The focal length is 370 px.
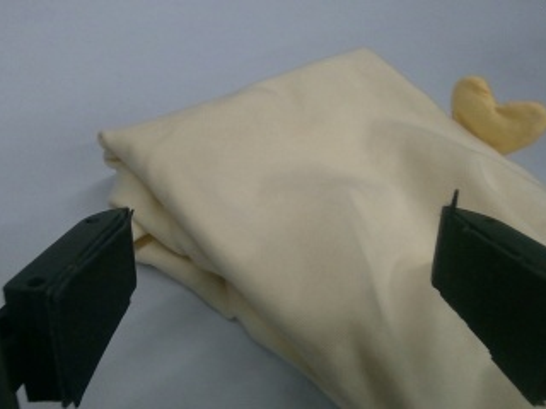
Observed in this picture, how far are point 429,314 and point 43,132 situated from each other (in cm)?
17.7

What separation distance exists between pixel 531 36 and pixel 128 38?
0.354 m

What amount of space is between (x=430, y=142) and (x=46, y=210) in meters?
0.172

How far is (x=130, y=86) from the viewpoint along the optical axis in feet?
0.641

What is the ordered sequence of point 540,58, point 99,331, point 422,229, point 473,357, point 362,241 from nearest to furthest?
point 99,331
point 473,357
point 362,241
point 422,229
point 540,58

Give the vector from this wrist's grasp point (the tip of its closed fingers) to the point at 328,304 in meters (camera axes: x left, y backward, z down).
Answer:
(-0.014, 0.008, 0.021)

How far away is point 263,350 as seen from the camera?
143 mm

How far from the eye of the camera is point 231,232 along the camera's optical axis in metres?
0.118

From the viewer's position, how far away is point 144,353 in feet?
0.429

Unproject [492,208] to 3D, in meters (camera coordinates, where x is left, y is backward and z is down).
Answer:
(-0.086, -0.153, 0.002)

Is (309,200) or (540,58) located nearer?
(309,200)

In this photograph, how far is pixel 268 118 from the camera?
0.171 metres

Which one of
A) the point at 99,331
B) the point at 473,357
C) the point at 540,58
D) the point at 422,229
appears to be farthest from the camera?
the point at 540,58

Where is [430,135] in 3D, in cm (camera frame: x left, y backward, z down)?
(-7.4, -17.9, -3.2)

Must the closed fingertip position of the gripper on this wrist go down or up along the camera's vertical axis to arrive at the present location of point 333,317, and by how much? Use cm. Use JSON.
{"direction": "down", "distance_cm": 2.4}

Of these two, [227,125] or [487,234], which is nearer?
[487,234]

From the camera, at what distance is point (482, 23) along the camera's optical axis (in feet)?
1.129

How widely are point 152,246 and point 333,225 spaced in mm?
69

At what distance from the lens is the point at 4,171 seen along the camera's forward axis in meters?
0.152

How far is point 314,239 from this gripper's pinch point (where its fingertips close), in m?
0.016

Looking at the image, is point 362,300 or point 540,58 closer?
point 362,300

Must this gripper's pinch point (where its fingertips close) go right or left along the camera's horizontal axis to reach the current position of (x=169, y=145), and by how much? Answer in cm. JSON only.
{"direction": "left", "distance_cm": 3.9}

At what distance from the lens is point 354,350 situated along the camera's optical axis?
3.91 inches

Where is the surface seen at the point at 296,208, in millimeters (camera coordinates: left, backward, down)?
(-8, -134, 2)

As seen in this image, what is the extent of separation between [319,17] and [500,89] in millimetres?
147

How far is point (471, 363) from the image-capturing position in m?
0.105

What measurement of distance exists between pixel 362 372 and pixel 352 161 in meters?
0.103
